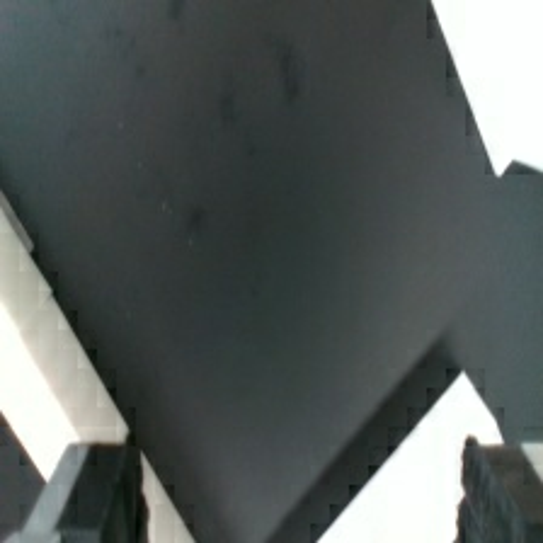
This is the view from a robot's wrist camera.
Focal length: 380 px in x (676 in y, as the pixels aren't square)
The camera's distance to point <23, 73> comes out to 173 mm.
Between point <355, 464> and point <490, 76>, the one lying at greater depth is point <355, 464>.
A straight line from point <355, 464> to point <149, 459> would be 114 mm long.
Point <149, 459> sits 209 mm from the camera.
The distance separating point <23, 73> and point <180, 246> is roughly 81 mm.
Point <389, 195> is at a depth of 190 mm.
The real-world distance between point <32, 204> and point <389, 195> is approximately 172 mm.
